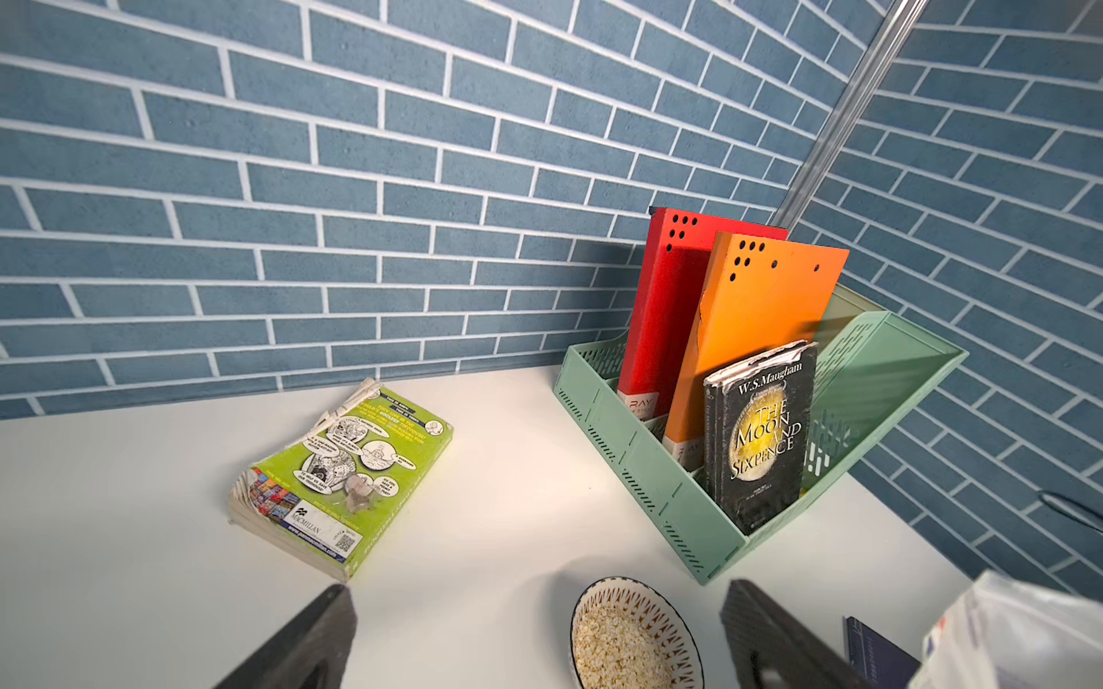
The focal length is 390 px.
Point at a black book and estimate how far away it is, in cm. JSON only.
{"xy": [760, 391], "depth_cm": 41.4}
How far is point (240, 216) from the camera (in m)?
0.38
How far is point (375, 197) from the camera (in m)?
0.42
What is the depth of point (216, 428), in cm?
42.1
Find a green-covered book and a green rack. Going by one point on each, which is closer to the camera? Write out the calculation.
Green-covered book: pixel (319, 498), depth ≈ 35.3 cm
Green rack: pixel (886, 362), depth ≈ 48.4 cm
Compare the depths: 35.3 < 48.4
Closer: green-covered book
